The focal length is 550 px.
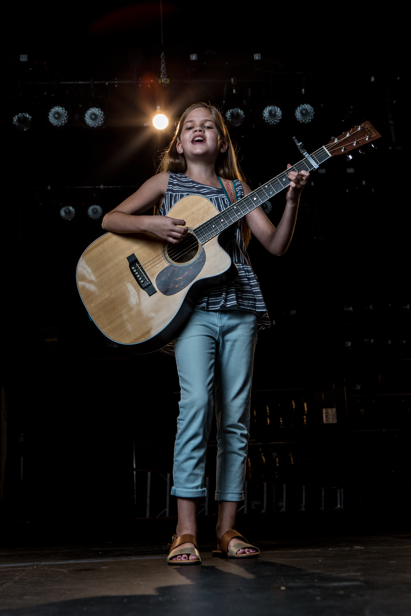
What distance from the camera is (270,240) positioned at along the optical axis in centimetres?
174

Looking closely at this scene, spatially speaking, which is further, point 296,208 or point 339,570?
point 296,208

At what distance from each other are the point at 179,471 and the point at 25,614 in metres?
0.67

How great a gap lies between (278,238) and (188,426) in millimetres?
639

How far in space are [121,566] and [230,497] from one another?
37 centimetres

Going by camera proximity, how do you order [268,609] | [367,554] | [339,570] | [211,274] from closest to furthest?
[268,609]
[339,570]
[367,554]
[211,274]

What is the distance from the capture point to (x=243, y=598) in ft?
2.89

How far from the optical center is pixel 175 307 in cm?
155

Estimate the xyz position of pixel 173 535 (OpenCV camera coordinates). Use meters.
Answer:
(-0.09, 0.64, 1.57)

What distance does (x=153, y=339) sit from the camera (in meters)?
1.56

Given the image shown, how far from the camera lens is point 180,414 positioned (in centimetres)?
152

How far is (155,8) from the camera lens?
5.04 m

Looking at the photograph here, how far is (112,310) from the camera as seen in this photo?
1.65m

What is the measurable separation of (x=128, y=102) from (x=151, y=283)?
4.93 metres

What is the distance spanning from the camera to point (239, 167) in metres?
2.04

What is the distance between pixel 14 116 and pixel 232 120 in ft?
6.83

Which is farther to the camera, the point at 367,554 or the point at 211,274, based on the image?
the point at 211,274

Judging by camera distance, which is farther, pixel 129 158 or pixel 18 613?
pixel 129 158

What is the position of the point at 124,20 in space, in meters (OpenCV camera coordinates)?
(-0.76, -2.70, 5.17)

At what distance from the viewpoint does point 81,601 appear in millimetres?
914

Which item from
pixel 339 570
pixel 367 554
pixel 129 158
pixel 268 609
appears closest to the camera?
pixel 268 609

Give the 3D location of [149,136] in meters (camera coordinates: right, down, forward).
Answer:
(-0.65, -1.98, 6.39)

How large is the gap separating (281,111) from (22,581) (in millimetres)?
5032
